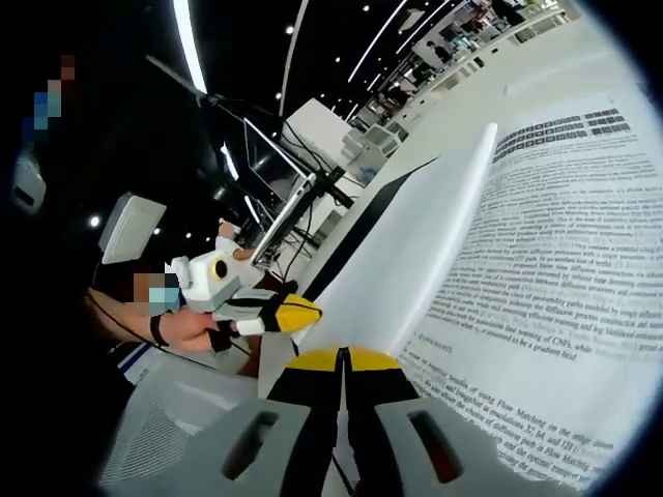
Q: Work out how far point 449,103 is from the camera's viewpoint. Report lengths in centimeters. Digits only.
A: 48.9
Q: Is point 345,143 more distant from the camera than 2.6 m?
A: Yep.
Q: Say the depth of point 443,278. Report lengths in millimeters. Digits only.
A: 112
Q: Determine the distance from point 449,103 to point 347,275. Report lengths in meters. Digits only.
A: 0.628
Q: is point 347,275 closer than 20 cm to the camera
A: Nope.
